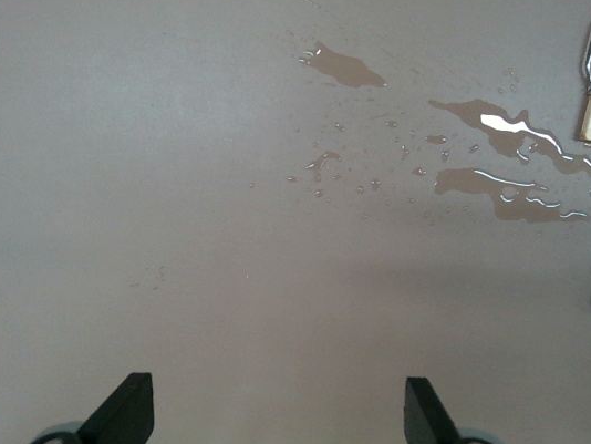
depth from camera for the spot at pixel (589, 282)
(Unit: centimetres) 61.3 cm
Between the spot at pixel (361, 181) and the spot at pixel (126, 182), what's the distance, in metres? 0.334 m
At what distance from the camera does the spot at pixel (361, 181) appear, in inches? 23.8 in
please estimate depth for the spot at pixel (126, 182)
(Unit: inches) 24.5 in
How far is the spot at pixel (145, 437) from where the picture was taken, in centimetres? 14.3 cm
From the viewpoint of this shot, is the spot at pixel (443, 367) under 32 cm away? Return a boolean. false
